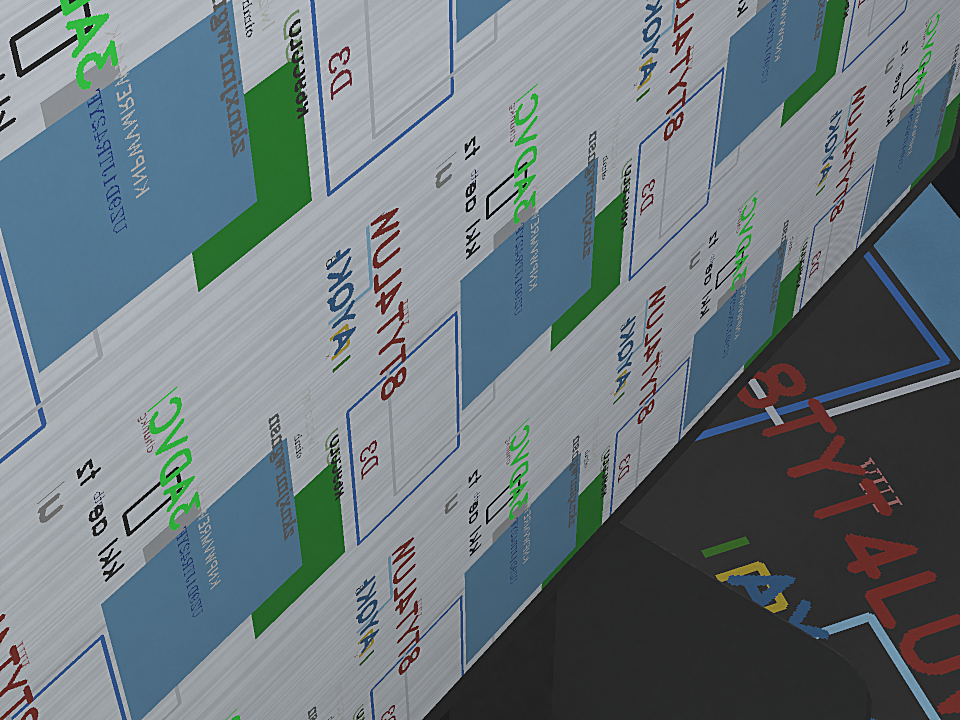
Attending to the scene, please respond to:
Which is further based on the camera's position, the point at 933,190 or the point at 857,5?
the point at 933,190

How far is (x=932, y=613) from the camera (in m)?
0.680

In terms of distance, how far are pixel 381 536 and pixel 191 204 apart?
144mm

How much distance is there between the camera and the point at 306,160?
0.340 m

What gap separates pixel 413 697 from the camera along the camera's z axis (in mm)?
505

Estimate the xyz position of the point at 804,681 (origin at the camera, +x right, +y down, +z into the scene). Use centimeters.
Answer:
(11.4, 11.3, 64.9)

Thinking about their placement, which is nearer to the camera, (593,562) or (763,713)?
(763,713)

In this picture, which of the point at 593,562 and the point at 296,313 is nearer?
the point at 296,313

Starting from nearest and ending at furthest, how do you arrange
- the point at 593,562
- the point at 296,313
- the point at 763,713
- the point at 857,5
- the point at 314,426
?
1. the point at 296,313
2. the point at 314,426
3. the point at 857,5
4. the point at 763,713
5. the point at 593,562

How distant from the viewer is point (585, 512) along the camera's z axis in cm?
54.7

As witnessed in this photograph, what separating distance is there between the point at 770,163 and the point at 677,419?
0.288 ft

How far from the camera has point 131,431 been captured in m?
0.335

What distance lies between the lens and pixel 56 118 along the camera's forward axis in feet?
0.916

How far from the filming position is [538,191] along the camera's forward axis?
0.423 metres

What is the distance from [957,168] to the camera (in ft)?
7.243

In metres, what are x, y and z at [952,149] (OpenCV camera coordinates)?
(0.175, -0.078, 0.687)

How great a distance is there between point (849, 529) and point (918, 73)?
0.186 m

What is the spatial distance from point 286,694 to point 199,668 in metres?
0.046

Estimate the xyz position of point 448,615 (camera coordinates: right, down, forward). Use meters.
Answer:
(-0.008, 0.069, 0.498)

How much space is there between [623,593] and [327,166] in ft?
1.177

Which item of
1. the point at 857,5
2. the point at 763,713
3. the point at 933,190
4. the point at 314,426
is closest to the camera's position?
the point at 314,426

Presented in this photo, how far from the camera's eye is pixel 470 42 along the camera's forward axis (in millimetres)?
367

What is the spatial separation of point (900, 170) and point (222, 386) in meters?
0.358
